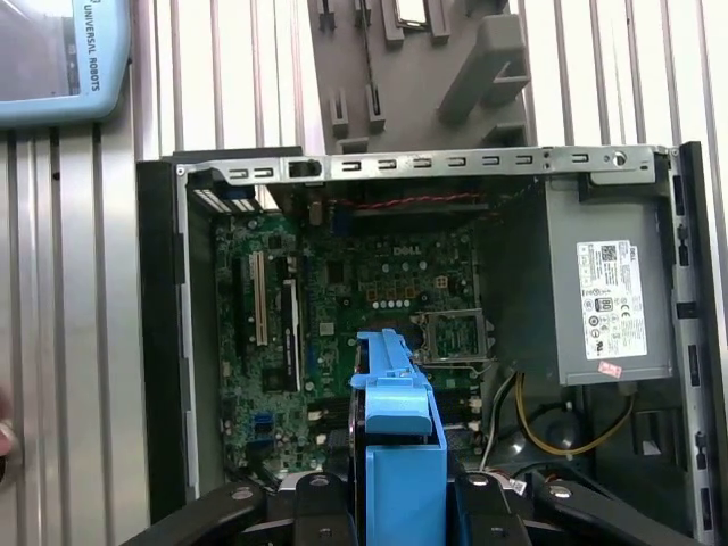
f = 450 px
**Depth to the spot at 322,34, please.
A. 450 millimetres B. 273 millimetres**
A

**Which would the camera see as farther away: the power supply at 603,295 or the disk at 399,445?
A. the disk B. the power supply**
B

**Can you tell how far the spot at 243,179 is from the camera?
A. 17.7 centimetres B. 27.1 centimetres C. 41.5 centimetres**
B

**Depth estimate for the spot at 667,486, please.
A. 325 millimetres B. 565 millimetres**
A

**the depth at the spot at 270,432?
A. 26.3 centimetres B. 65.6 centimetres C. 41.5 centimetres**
C

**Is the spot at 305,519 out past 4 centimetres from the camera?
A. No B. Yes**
B

